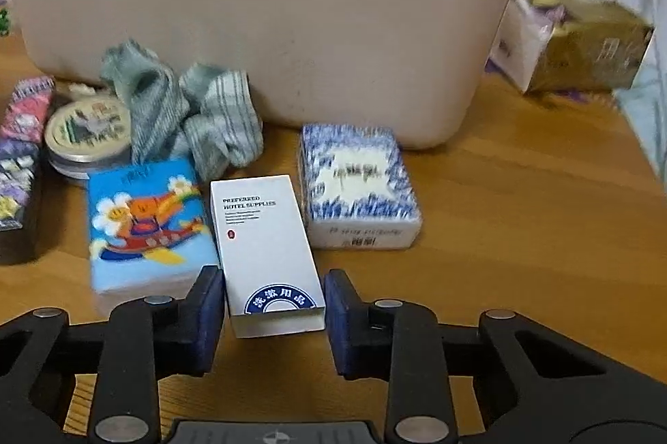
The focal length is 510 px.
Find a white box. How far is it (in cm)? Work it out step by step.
Pixel: (273, 286)
Endpoints: (221, 263), (309, 248)
Size in pixels = √((309 - 221)² + (263 - 248)²) = 89 px
True size ≈ 2.6 cm
Depth = focal length × true size / size in pixels = 510 × 2.6 / 89 = 14.9 cm
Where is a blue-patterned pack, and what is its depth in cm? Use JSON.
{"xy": [357, 191], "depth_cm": 21.5}
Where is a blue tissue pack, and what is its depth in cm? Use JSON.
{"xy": [152, 243], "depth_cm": 18.4}
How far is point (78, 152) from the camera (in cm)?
22.1
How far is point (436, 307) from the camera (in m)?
0.198
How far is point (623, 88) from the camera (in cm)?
36.8
